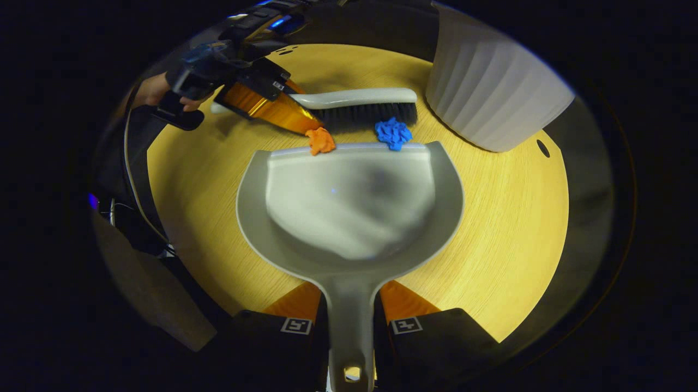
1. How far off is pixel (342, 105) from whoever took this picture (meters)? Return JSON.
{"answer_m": 0.165}
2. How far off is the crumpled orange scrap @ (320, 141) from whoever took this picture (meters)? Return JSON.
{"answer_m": 0.184}
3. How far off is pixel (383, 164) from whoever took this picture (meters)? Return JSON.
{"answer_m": 0.187}
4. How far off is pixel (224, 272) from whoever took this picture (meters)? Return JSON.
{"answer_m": 0.181}
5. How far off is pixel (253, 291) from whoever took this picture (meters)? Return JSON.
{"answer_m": 0.173}
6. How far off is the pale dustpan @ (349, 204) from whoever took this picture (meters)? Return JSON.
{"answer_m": 0.180}
